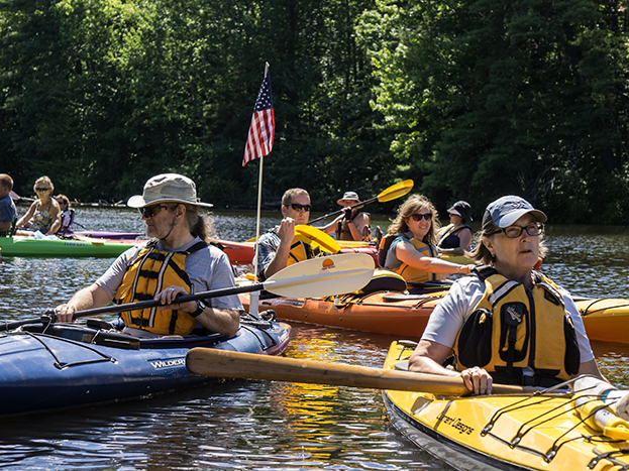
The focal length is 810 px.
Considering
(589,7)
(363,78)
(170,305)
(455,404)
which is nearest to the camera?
(455,404)

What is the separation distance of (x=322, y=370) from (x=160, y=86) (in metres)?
35.7

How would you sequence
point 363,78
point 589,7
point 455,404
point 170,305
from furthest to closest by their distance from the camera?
1. point 363,78
2. point 589,7
3. point 170,305
4. point 455,404

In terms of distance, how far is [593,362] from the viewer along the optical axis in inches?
138

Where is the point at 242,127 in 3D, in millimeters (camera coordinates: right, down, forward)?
(-3328, -5015, 37494)

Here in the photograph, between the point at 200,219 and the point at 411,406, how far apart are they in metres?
1.72

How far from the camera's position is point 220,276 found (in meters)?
4.70

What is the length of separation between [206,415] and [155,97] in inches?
1360

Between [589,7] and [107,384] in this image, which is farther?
[589,7]

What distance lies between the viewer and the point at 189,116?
37995mm

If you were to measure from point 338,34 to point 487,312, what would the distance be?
35171mm

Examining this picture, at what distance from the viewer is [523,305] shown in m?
3.40

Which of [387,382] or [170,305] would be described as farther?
[170,305]

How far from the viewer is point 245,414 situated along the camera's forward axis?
4.84 meters

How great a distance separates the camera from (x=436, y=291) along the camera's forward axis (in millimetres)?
7612

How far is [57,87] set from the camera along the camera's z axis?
39198 millimetres

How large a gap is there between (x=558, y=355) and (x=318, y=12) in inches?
1412

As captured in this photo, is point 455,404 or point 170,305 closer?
point 455,404

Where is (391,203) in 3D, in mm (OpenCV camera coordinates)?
(3019, -1271, 31851)

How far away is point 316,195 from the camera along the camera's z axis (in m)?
34.2

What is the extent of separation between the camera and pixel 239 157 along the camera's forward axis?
122 ft

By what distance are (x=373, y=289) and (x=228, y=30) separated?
101 ft

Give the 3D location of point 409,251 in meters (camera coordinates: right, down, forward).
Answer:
(0.84, 0.14, 7.18)
